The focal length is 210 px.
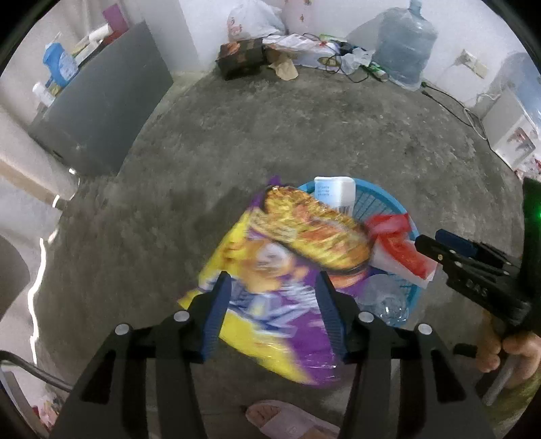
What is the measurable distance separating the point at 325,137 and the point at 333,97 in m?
0.22

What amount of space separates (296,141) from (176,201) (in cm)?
37.6

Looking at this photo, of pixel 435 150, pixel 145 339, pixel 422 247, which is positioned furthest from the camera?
pixel 435 150

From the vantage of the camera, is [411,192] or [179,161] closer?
[411,192]

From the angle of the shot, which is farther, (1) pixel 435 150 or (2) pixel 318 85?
(2) pixel 318 85

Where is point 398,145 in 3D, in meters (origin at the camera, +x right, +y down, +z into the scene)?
(0.410, -0.266, 0.538)

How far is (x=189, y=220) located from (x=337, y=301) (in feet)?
1.59

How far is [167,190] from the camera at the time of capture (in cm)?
54.5

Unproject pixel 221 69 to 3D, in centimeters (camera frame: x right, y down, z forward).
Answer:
(-19.9, -64.8, 64.6)

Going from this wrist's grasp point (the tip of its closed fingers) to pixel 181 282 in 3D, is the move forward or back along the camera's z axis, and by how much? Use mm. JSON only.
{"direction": "forward", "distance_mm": 336}

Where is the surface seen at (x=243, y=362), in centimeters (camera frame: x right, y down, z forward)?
(-6.2, 30.8, 40.6)

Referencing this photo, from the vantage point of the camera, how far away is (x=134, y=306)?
1.469ft

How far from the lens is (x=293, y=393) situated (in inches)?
14.70

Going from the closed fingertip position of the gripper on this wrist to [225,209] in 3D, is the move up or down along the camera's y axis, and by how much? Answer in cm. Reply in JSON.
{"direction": "up", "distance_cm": 8.2}

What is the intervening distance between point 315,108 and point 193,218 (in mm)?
511

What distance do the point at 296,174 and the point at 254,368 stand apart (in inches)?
19.33

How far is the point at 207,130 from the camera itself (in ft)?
1.96

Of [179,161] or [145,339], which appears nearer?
[145,339]

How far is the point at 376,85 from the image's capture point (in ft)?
2.07

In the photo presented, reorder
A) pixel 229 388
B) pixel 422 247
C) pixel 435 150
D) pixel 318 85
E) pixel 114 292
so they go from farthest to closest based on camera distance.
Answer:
pixel 318 85, pixel 435 150, pixel 114 292, pixel 229 388, pixel 422 247

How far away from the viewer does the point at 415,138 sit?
0.55m

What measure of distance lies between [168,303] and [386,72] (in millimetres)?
1191

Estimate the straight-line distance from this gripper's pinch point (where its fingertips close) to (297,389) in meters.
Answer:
0.42

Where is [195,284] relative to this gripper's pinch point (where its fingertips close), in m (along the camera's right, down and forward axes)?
(-0.180, 0.100, 0.333)

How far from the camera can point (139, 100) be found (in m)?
0.57

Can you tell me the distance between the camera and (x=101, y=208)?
553mm

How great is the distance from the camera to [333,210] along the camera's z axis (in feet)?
0.94
